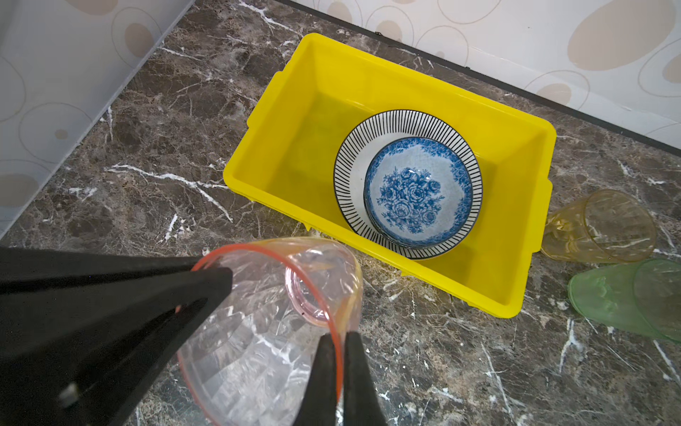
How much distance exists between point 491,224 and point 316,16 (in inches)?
19.44

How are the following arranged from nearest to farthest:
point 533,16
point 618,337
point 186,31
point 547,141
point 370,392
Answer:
point 370,392
point 547,141
point 618,337
point 533,16
point 186,31

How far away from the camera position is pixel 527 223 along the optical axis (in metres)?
0.28

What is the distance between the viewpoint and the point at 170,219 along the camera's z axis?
374 millimetres

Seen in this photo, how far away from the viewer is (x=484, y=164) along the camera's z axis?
0.39m

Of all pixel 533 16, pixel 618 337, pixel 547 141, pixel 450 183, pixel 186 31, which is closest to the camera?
pixel 450 183

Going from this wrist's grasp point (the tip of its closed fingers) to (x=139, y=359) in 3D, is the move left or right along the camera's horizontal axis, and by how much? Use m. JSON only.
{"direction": "left", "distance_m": 0.079}

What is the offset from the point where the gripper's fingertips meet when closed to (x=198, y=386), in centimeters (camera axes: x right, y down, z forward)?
(-6.6, 2.8, 1.9)

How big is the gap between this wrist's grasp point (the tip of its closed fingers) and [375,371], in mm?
277

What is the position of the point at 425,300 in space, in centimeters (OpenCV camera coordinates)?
(12.3, 12.1, 34.5)

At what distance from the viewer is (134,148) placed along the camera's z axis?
40.6 cm

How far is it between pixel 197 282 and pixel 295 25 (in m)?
0.54

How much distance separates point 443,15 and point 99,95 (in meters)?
0.66

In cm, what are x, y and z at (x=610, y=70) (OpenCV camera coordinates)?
(44.1, -21.4, 38.9)

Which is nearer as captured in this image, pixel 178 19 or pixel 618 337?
pixel 618 337

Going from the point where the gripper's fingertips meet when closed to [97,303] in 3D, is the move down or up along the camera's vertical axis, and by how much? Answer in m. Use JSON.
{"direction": "up", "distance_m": 0.024}

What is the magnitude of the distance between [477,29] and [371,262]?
1.404 feet

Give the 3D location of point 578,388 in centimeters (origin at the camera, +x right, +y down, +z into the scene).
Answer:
(31.7, 22.1, 31.6)

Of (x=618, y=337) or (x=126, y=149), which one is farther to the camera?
(x=126, y=149)

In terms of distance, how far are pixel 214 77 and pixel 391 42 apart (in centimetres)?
34.9

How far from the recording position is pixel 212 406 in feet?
0.36

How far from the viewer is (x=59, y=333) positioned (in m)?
0.06

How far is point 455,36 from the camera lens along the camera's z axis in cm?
44.7

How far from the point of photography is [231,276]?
0.12 metres

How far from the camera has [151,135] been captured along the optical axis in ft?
1.36

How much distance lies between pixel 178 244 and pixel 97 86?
1.169 ft

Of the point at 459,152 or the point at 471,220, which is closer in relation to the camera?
the point at 471,220
